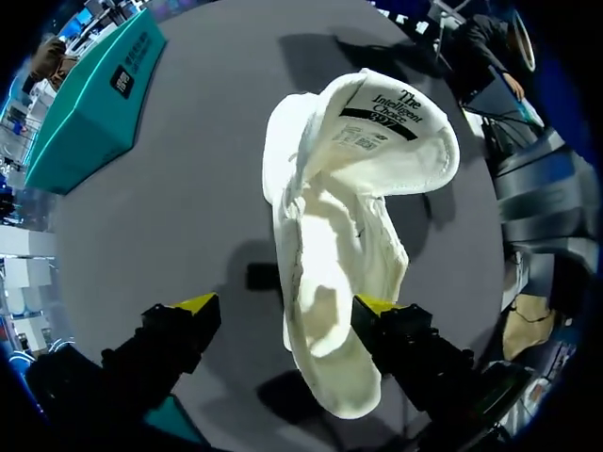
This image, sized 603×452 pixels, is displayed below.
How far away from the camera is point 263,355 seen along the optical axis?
19.9 centimetres

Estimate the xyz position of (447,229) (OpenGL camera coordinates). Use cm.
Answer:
(20.7, -0.5, -21.5)

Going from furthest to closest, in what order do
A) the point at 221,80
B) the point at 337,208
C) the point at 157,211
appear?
the point at 221,80 → the point at 157,211 → the point at 337,208

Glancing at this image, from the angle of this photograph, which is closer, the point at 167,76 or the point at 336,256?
the point at 336,256

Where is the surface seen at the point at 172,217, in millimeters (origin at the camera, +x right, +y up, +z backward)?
(-153, 9, -215)

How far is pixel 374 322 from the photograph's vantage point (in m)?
0.078

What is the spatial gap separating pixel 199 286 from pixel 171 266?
0.046m

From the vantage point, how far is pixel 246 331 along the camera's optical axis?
0.202 metres

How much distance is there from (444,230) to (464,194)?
0.078 m

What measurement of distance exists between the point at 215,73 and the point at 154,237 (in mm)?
274

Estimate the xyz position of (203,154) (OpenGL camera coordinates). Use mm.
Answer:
(-116, 90, -224)

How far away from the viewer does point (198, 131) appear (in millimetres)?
228

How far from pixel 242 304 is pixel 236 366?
0.297 ft

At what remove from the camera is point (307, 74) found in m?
0.239

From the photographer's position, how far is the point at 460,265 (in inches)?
8.22

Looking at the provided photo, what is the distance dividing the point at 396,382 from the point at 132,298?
400 millimetres

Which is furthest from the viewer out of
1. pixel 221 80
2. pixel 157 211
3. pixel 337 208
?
pixel 221 80

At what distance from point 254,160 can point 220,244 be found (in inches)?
4.12

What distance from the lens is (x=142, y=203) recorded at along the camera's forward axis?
0.711 ft

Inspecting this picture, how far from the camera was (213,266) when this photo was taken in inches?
8.26

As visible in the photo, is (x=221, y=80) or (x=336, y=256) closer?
(x=336, y=256)

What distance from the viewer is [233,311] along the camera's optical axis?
0.671 ft
